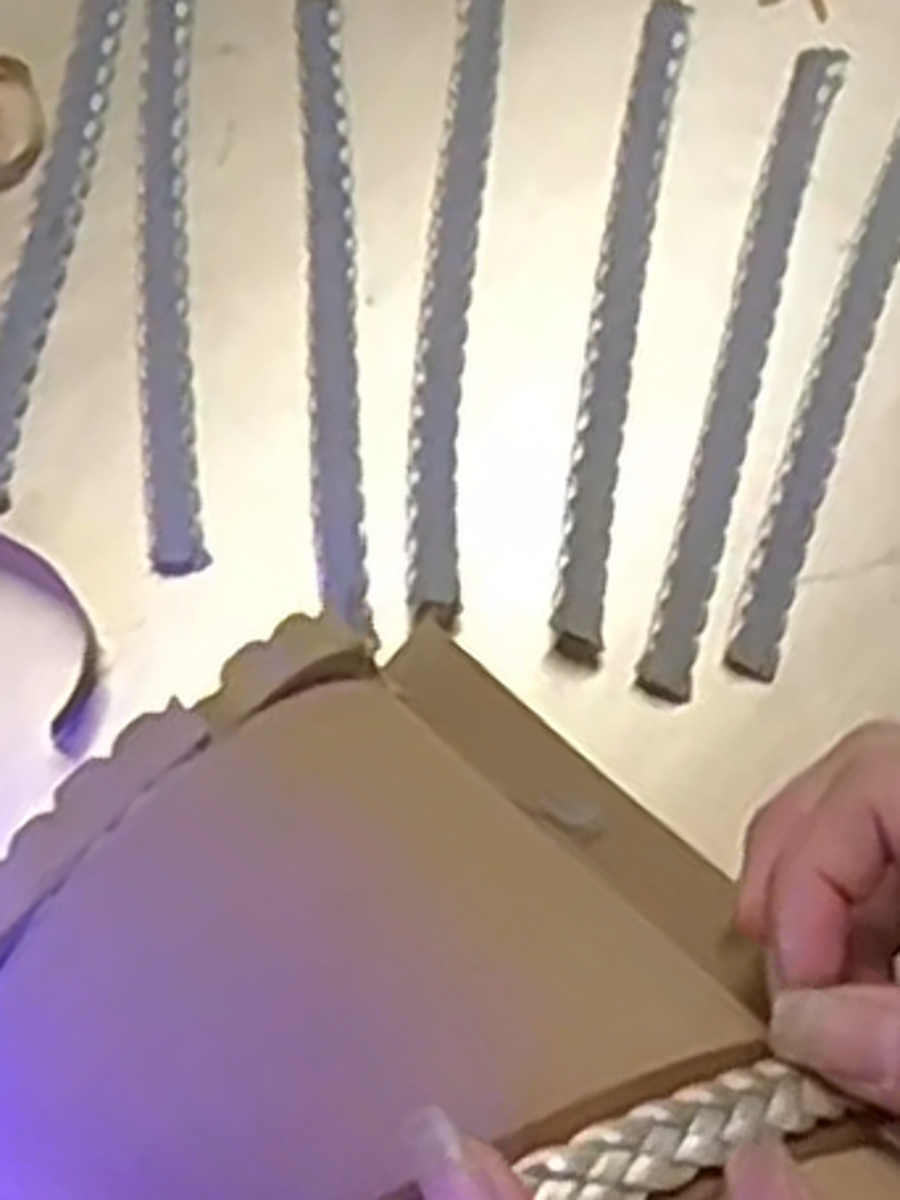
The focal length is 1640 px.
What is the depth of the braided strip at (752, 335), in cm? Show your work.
Edge pixels: (822, 48), (658, 696)
True size ≈ 16.9 cm
Size in pixels = sqrt((822 - 658)^2 + (696 - 48)^2) = 668 px
Depth = focal length * true size / size in pixels = 1640 * 16.9 / 668 = 41.5 cm
